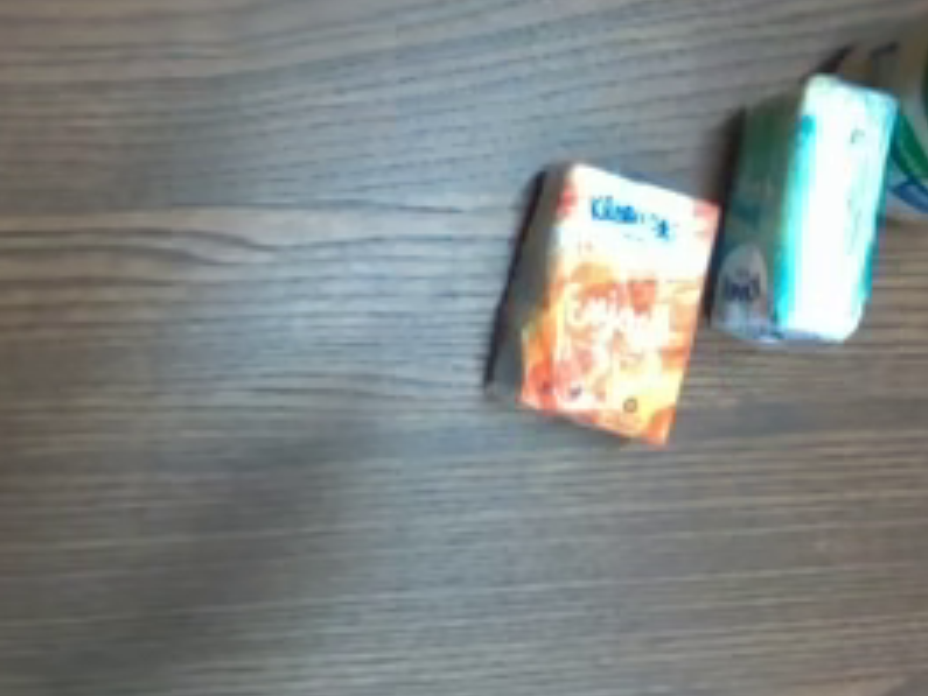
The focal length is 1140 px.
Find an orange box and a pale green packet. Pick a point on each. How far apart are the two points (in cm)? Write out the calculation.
Orange box: at (618, 246), depth ≈ 33.7 cm
Pale green packet: at (796, 246), depth ≈ 32.4 cm
Difference across the image ≈ 4.8 cm
Depth difference = 33.7 − 32.4 = 1.3 cm
Distance = √(difference across the image² + depth difference²) = √(4.8² + 1.3²) = 5.0 cm
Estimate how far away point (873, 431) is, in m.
0.376
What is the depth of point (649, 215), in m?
0.340
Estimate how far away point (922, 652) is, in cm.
37.3
